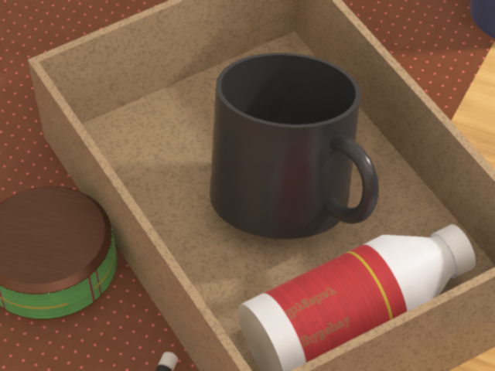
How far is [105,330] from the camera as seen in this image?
3.243 feet

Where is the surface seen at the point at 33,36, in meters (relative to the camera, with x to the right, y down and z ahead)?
(-0.154, -0.107, 1.159)

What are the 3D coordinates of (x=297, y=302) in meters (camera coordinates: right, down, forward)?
(0.029, 0.067, 0.923)

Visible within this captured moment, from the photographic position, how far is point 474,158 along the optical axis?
0.965 m

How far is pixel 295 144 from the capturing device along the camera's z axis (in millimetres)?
953

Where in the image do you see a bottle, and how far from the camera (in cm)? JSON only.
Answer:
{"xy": [350, 296], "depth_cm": 92.7}

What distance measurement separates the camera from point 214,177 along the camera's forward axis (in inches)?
39.49

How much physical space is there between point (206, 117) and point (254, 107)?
0.069 m

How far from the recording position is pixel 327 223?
3.278ft

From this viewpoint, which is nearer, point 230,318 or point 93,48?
point 230,318

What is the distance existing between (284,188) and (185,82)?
0.579ft

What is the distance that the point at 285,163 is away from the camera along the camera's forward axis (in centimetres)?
96.1

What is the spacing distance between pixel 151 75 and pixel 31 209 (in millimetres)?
147

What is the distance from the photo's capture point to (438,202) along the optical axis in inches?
40.81

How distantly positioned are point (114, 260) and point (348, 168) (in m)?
0.157

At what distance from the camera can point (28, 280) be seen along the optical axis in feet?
3.188

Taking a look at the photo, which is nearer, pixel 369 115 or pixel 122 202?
pixel 122 202
